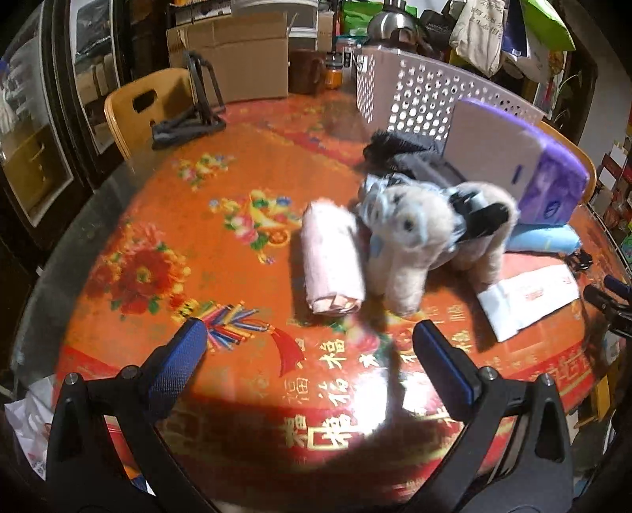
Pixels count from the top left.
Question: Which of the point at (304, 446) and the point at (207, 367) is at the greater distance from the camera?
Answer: point at (207, 367)

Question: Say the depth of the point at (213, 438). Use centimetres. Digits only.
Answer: 8.8

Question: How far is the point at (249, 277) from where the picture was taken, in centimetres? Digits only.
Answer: 15.3

